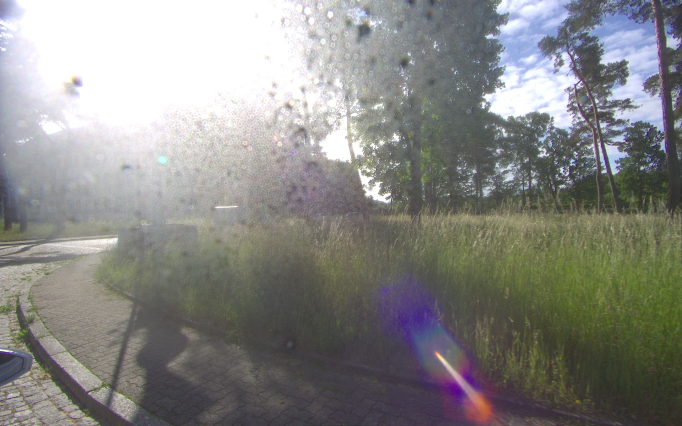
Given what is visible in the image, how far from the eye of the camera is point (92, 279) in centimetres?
791

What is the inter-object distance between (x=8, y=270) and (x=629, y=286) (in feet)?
45.9

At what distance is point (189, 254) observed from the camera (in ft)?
21.9

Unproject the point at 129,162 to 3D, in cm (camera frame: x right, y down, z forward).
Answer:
(-3027, -787, 4969)

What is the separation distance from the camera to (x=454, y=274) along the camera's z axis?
424cm

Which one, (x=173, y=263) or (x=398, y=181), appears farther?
(x=398, y=181)

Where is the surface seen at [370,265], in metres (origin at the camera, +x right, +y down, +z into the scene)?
(0.35, 0.53, 4.23)

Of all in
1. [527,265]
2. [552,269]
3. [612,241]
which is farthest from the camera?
[612,241]

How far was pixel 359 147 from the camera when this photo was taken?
23.5m

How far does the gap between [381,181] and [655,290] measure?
15.3 m

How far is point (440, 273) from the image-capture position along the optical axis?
14.5 feet

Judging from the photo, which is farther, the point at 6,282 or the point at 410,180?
the point at 410,180

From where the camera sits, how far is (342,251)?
15.3ft

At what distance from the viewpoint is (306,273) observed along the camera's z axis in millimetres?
5133

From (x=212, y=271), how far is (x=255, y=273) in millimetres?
1357

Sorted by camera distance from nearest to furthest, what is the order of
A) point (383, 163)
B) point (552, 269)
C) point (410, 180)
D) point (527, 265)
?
1. point (552, 269)
2. point (527, 265)
3. point (383, 163)
4. point (410, 180)

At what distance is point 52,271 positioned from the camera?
30.6 feet

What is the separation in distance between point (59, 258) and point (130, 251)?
6827 mm

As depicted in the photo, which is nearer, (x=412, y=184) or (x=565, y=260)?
(x=565, y=260)

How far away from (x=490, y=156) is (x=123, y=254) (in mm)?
41665

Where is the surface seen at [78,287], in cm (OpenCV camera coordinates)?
(-531, 133, 705)

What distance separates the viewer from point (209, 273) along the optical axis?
5440 mm

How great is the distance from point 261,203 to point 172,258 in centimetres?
890
